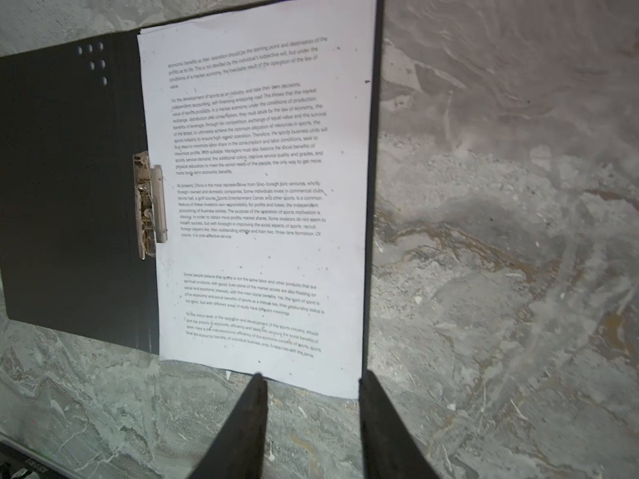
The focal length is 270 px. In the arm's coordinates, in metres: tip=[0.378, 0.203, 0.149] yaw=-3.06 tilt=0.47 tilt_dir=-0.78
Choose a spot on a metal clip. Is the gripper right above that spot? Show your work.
Metal clip: pixel (147, 202)
Going straight down, the gripper lands at: (356, 281)
Error right in the picture ~ -0.210 m
Error up in the picture ~ 0.059 m
Picture right, in the arm's axes = (cos(yaw), sin(yaw)) = (cos(-3.06), sin(-3.06)) = (-0.997, -0.082)
Picture up, in the arm's axes = (-sin(yaw), cos(yaw)) = (0.082, -0.997)
Move = error right * picture right + error up * picture up = -0.210 * (-0.997, -0.082) + 0.059 * (0.082, -0.997) = (0.214, -0.042) m
Goal = tip + move = (0.378, 0.203) + (0.214, -0.042) = (0.592, 0.161) m
Length of the move = sqrt(0.214**2 + (-0.042)**2) = 0.218 m
Lined up (within 0.02 m)? 0.218 >= 0.02, so no
